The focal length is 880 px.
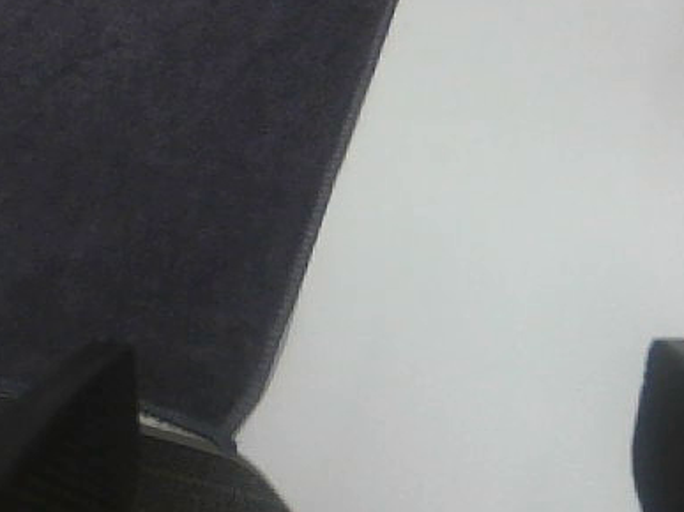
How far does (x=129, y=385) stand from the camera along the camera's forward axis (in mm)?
120

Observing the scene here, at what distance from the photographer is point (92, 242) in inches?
15.09

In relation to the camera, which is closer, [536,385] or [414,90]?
[536,385]

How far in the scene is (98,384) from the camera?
106 mm

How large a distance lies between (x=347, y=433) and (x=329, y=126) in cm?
14.2

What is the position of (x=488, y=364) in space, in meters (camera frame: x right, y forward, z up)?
(0.057, 0.348, -0.042)

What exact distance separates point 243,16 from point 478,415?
0.753 feet

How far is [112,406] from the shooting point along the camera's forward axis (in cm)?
11.1

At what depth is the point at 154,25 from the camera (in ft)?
1.446

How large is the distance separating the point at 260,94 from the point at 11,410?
329 millimetres

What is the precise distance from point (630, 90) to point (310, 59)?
0.501 feet

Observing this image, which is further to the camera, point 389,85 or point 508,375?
point 389,85

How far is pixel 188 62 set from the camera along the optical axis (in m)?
0.427

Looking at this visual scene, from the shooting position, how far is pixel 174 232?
0.383 m

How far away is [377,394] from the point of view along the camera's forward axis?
0.347 meters

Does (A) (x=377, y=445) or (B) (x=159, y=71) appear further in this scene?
(B) (x=159, y=71)

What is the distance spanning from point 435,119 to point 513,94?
39 mm

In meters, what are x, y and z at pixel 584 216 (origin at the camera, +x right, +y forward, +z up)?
(0.104, 0.374, 0.017)

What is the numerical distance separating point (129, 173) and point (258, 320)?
0.095 meters

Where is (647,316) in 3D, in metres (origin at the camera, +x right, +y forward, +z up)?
(0.122, 0.351, -0.024)

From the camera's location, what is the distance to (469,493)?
328 millimetres
